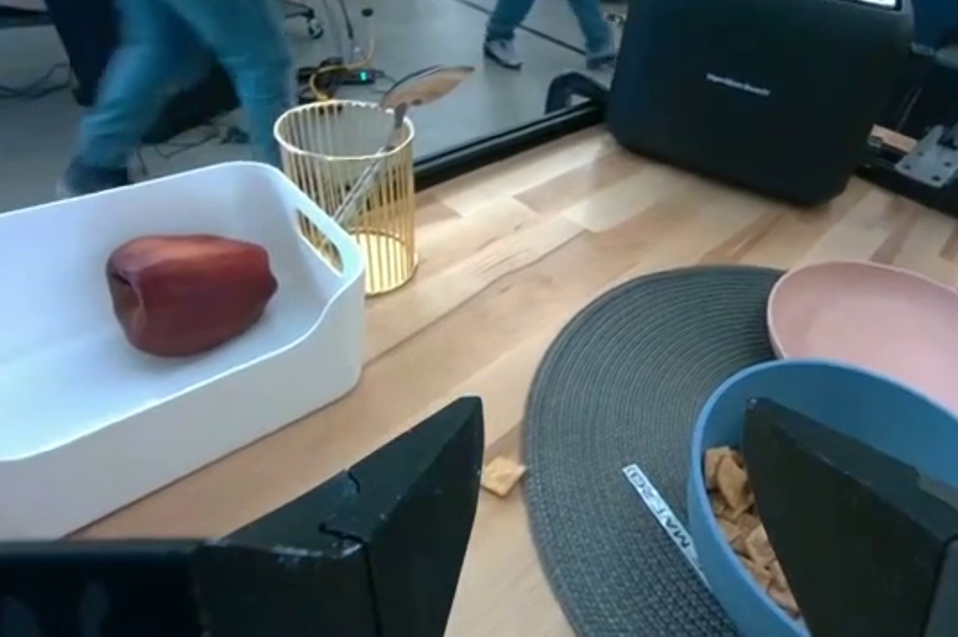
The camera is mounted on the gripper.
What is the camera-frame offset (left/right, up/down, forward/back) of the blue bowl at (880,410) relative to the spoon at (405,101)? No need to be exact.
24 cm to the right, 16 cm down, 2 cm back
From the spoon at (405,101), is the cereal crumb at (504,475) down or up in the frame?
down
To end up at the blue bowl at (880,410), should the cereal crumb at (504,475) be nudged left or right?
right
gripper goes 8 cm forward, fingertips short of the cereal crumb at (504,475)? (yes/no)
yes
